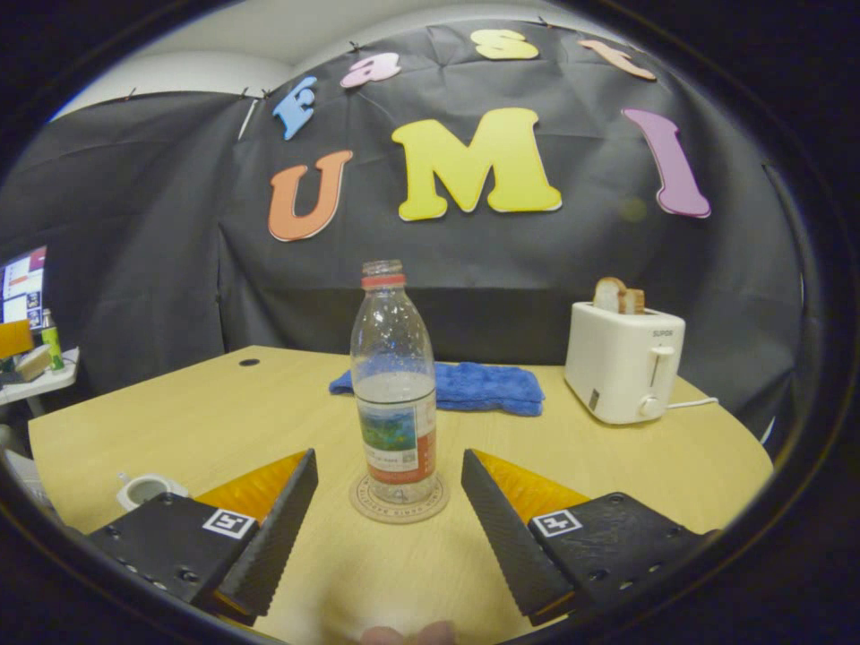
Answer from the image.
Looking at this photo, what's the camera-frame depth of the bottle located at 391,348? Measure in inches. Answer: Looks like 8.1 in.
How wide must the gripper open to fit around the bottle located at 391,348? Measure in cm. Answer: My estimate is 6.2 cm.
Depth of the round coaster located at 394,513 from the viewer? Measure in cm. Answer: Maybe 21.3 cm.
